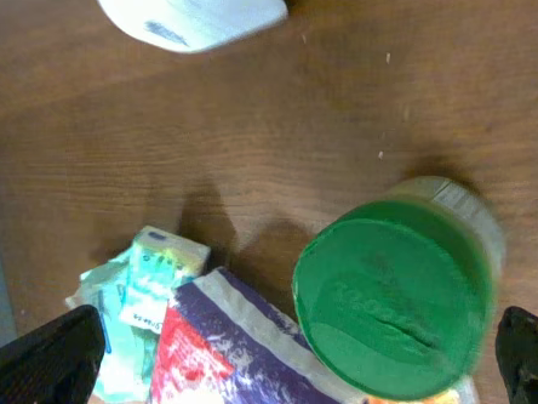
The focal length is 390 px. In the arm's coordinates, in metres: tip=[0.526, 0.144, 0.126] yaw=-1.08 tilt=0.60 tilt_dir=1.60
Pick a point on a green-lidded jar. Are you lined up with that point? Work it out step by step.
Green-lidded jar: at (399, 269)
Spot straight below the gripper: (360, 271)
Offset right in the picture ≈ 0.013 m
Offset up in the picture ≈ 0.003 m
Picture right, in the arm's axes = (cos(yaw), sin(yaw)) = (cos(-1.08), sin(-1.08)) = (0.471, -0.882)
Picture up, in the arm's axes = (-sin(yaw), cos(yaw)) = (0.882, 0.471)
Move = offset right · picture right + offset up · picture up = 0.013 · (0.471, -0.882) + 0.003 · (0.882, 0.471) = (0.009, -0.010) m
Goal = tip + move = (0.526, 0.144) + (0.009, -0.010) = (0.535, 0.134) m
Distance to move = √(0.009² + (-0.010)²) = 0.013 m
Lined up (within 0.02 m)? 0.013 < 0.02, so yes
